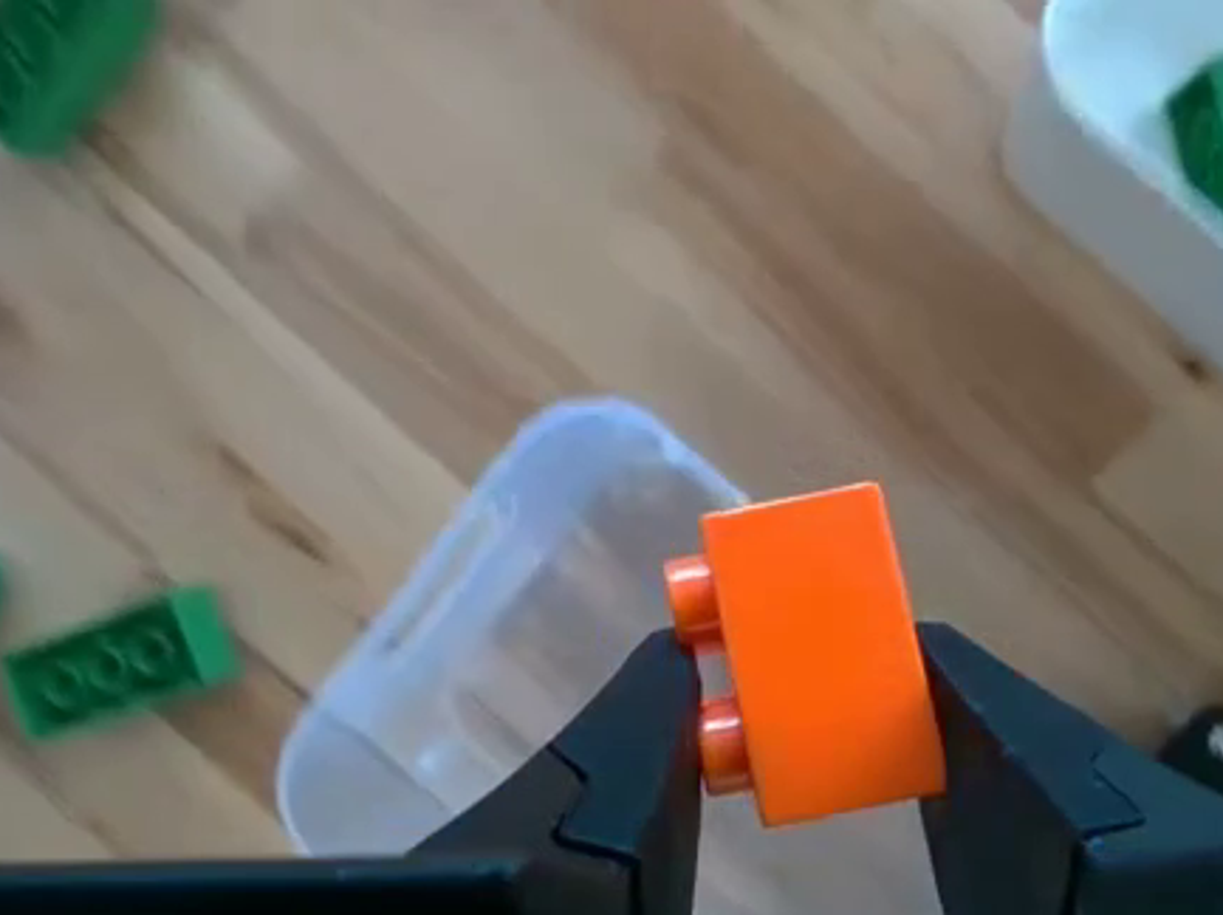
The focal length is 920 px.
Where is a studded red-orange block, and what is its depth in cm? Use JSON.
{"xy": [789, 597], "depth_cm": 9.6}
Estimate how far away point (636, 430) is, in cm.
29.6
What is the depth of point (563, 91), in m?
0.291
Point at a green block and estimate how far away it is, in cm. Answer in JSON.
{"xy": [148, 653], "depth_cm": 29.1}
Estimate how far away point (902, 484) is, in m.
0.292
